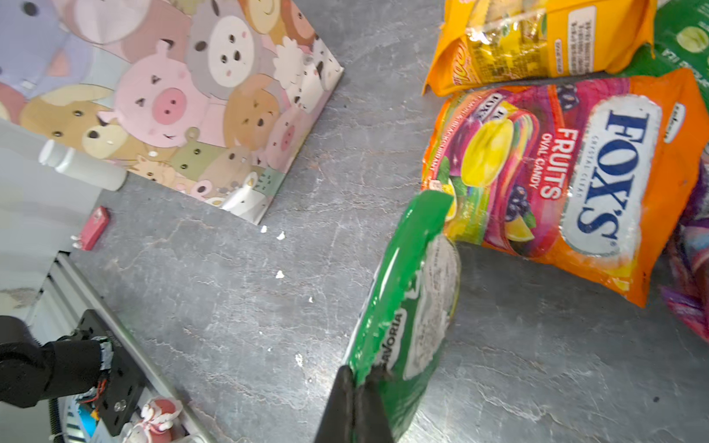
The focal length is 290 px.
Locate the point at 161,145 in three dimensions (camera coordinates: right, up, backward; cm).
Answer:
(-14.8, 5.5, -22.3)

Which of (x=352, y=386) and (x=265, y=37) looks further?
(x=265, y=37)

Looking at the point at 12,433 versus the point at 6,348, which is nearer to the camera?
the point at 6,348

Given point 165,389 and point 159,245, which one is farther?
point 159,245

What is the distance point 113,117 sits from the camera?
19.7 cm

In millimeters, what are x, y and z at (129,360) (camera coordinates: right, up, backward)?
(-295, -171, -388)

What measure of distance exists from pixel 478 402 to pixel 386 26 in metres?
0.367

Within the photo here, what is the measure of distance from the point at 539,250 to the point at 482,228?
0.038 metres

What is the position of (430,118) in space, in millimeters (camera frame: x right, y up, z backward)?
(75, 95, -287)

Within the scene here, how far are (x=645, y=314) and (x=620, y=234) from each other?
59mm

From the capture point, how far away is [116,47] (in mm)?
180

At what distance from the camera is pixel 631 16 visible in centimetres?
16.1

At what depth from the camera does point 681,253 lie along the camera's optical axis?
6.68 inches

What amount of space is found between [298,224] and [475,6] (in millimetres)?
241

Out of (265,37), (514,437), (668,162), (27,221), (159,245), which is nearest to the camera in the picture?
(668,162)

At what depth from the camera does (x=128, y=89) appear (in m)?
0.193

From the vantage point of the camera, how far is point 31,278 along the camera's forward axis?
1.879ft

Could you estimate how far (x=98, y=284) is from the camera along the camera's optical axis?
498 mm

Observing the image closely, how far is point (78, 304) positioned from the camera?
0.502m

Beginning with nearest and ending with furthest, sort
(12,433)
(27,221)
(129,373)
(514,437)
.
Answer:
(514,437), (129,373), (12,433), (27,221)

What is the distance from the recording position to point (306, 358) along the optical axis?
283 mm

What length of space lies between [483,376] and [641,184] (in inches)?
5.92

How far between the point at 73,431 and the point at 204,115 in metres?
0.472
